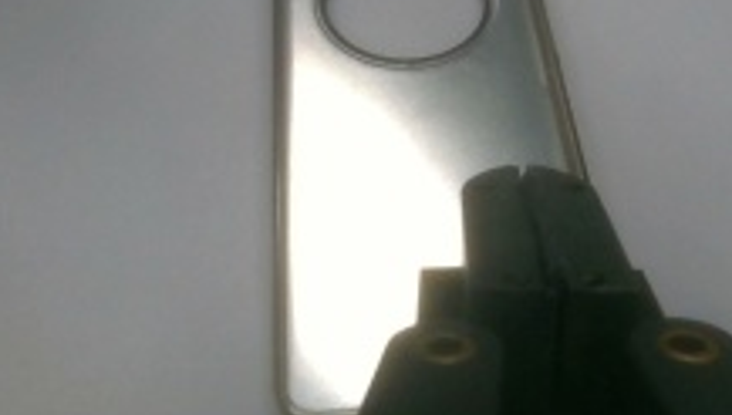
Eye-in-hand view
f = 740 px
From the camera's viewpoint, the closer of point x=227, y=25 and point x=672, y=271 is point x=672, y=271.
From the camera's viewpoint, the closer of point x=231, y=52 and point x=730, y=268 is point x=730, y=268.
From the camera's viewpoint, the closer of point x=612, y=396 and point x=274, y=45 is point x=612, y=396.
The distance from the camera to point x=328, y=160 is 0.200m.
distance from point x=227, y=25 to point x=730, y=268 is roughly 0.161m
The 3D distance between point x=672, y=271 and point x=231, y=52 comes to 0.141m.
